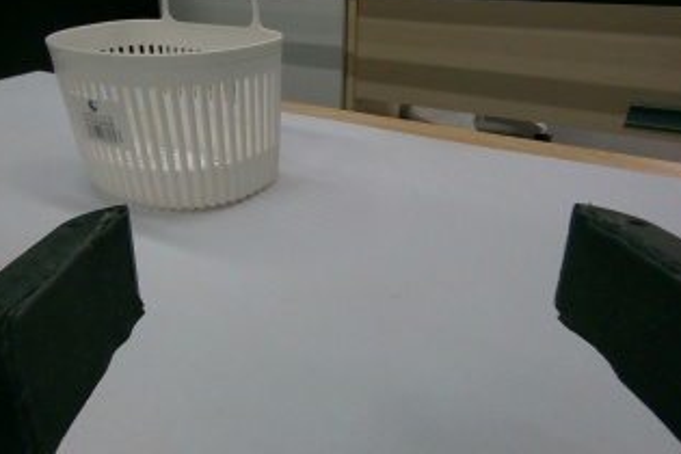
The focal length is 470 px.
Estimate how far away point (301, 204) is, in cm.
30.8
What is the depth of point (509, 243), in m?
0.266
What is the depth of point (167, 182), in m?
0.286
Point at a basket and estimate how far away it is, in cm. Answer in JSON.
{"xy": [169, 119], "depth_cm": 26.9}
